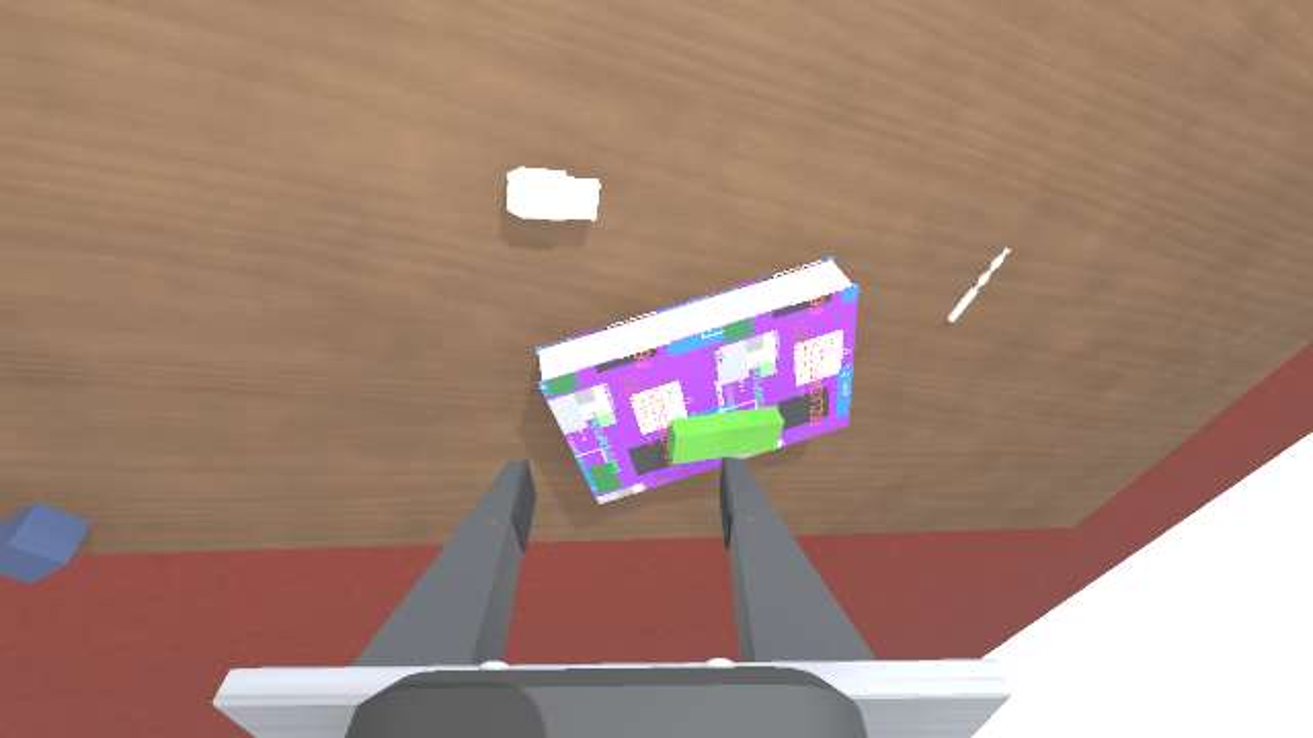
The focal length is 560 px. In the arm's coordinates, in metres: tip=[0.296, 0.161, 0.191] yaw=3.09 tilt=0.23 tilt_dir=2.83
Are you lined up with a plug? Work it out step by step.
Plug: at (550, 195)
Spot straight below the gripper: (559, 194)
Error right in the image ≈ -0.004 m
Error up in the image ≈ 0.000 m
Image right, in the arm's axes = (cos(yaw), sin(yaw)) = (cos(3.09), sin(3.09)) = (-0.999, 0.052)
Image up, in the arm's axes = (-sin(yaw), cos(yaw)) = (-0.052, -0.999)
Move = error right · image right + error up · image up = -0.004 · (-0.999, 0.052) + 0.000 · (-0.052, -0.999) = (0.004, 0.000) m
New position = tip + move = (0.296, 0.161) + (0.004, 0.000) = (0.300, 0.161) m
Length of the move = √(0.004² + 0.000²) = 0.004 m
Lined up (within 0.02 m)? 0.004 < 0.02, so yes
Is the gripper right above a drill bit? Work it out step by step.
Drill bit: at (975, 290)
Spot straight below the gripper: (559, 194)
Error right in the image ≈ 0.265 m
Error up in the image ≈ -0.104 m
Image right, in the arm's axes = (cos(yaw), sin(yaw)) = (cos(3.09), sin(3.09)) = (-0.999, 0.052)
Image up, in the arm's axes = (-sin(yaw), cos(yaw)) = (-0.052, -0.999)
Move = error right · image right + error up · image up = 0.265 · (-0.999, 0.052) + (-0.104) · (-0.052, -0.999) = (-0.259, 0.118) m
New position = tip + move = (0.296, 0.161) + (-0.259, 0.118) = (0.037, 0.279) m
Length of the move = √((-0.259)² + 0.118²) = 0.285 m
Lined up (within 0.02 m)? 0.285 ≥ 0.02, so no
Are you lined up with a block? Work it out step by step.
Block: at (723, 435)
Spot straight below the gripper: (559, 194)
Error right in the image ≈ 0.078 m
Error up in the image ≈ -0.154 m
Image right, in the arm's axes = (cos(yaw), sin(yaw)) = (cos(3.09), sin(3.09)) = (-0.999, 0.052)
Image up, in the arm's axes = (-sin(yaw), cos(yaw)) = (-0.052, -0.999)
Move = error right · image right + error up · image up = 0.078 · (-0.999, 0.052) + (-0.154) · (-0.052, -0.999) = (-0.070, 0.158) m
New position = tip + move = (0.296, 0.161) + (-0.070, 0.158) = (0.226, 0.319) m
Length of the move = √((-0.070)² + 0.158²) = 0.173 m
Lined up (within 0.02 m)? 0.173 ≥ 0.02, so no
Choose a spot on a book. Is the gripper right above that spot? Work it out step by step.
Book: at (704, 374)
Spot straight below the gripper: (559, 194)
Error right in the image ≈ 0.069 m
Error up in the image ≈ -0.113 m
Image right, in the arm's axes = (cos(yaw), sin(yaw)) = (cos(3.09), sin(3.09)) = (-0.999, 0.052)
Image up, in the arm's axes = (-sin(yaw), cos(yaw)) = (-0.052, -0.999)
Move = error right · image right + error up · image up = 0.069 · (-0.999, 0.052) + (-0.113) · (-0.052, -0.999) = (-0.063, 0.116) m
New position = tip + move = (0.296, 0.161) + (-0.063, 0.116) = (0.233, 0.277) m
Length of the move = √((-0.063)² + 0.116²) = 0.132 m
Lined up (within 0.02 m)? 0.132 ≥ 0.02, so no
